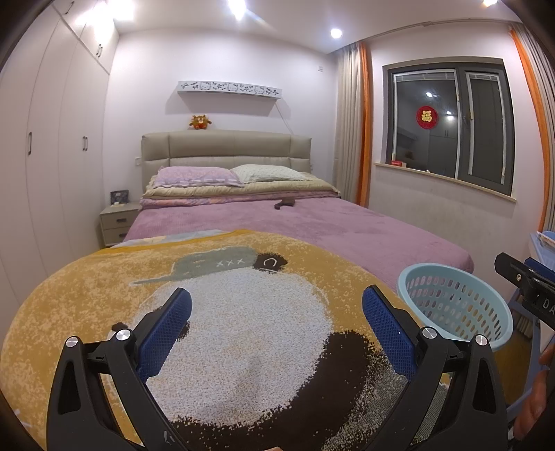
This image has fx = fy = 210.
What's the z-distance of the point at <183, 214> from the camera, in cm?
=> 124 cm
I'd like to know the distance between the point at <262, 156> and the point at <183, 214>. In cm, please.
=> 129 cm
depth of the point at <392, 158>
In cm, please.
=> 211 cm
